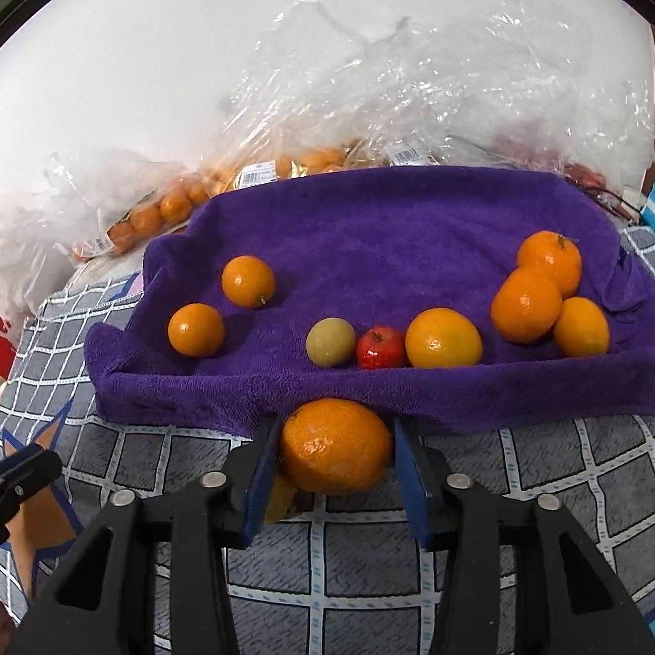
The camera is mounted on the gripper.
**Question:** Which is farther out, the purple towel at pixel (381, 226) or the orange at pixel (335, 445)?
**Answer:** purple towel

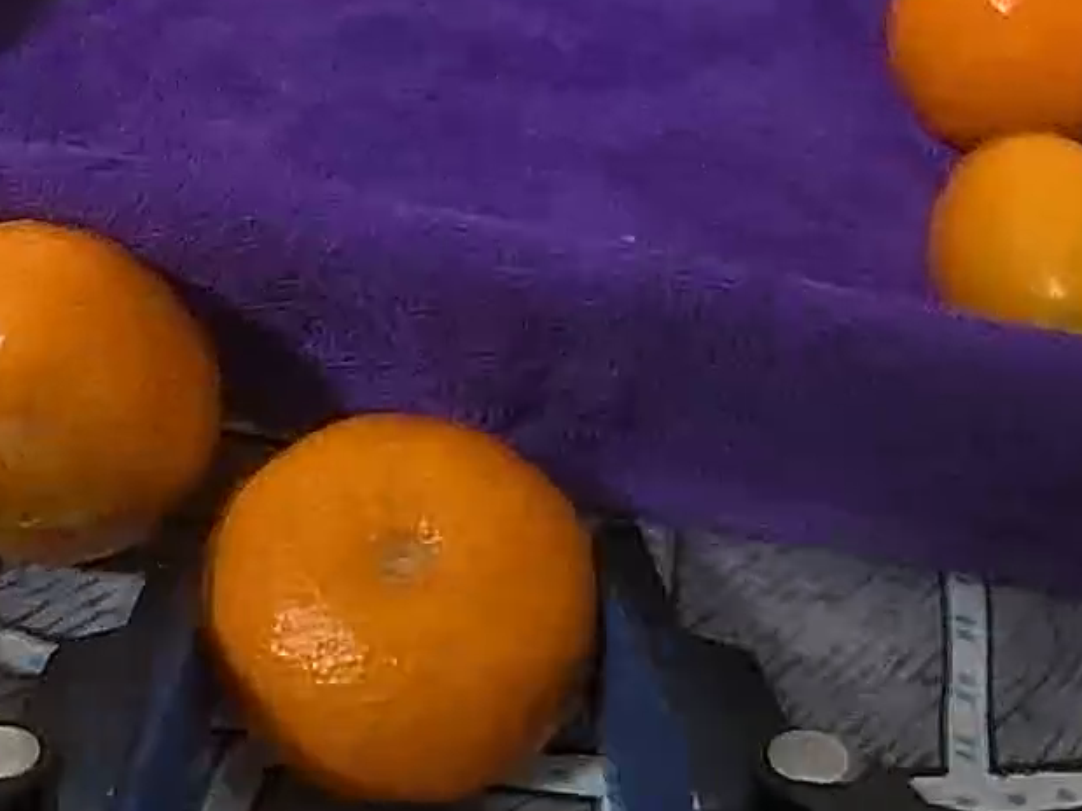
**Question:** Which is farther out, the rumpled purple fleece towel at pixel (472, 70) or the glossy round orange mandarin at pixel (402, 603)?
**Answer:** rumpled purple fleece towel

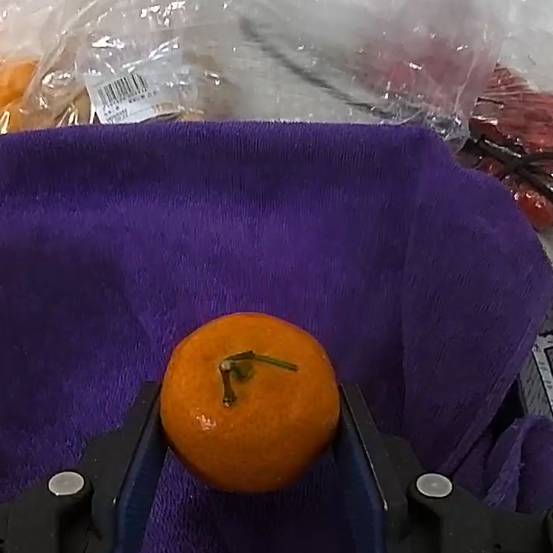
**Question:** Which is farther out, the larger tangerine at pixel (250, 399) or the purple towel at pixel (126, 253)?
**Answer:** purple towel

